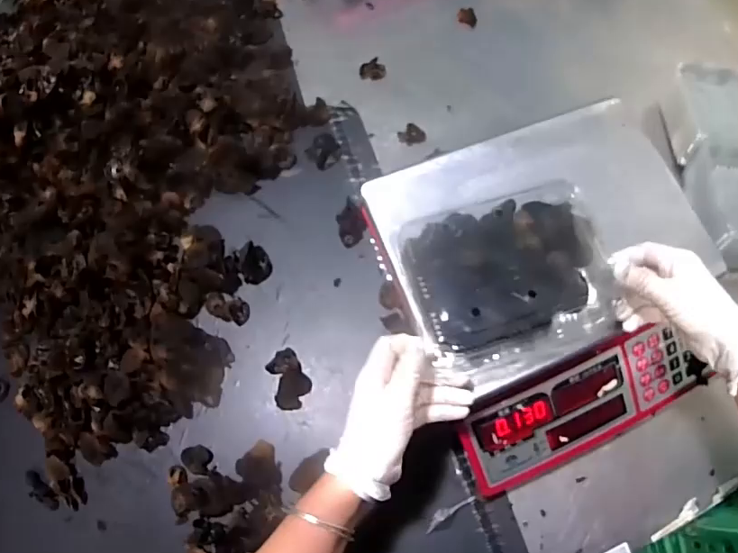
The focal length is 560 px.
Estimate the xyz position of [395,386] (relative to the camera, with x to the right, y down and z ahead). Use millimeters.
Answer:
(18, 77, 380)

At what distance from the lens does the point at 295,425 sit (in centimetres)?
53.0

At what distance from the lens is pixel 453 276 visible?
41.8 cm

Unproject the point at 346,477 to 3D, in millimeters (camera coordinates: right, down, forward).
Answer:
(-17, 136, 359)

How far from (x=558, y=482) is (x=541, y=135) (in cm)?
34.5

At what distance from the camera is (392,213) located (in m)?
0.48

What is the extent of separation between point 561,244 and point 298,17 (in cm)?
50.5

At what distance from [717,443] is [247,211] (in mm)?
583

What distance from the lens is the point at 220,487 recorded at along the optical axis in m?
0.50

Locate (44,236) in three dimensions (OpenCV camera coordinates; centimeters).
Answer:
(-37.3, -4.0, 55.5)

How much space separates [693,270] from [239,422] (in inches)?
17.22

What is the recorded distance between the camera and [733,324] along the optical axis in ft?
1.12

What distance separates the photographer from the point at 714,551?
42.7 cm

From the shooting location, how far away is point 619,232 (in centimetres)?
46.6

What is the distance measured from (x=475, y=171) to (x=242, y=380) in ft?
1.01

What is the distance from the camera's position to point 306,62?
26.89 inches

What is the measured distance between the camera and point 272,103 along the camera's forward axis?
2.069 feet
